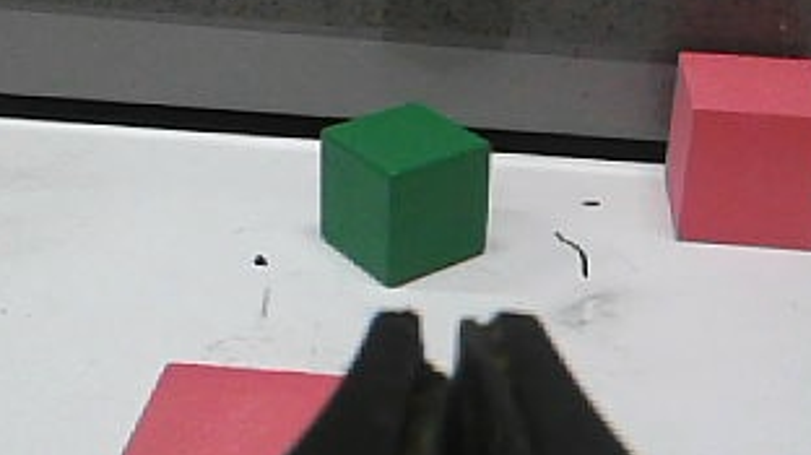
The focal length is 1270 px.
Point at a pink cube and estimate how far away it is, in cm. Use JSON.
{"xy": [755, 120], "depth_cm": 49.4}
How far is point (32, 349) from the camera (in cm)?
43.0
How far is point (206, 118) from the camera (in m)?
0.595
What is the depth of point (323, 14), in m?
0.568
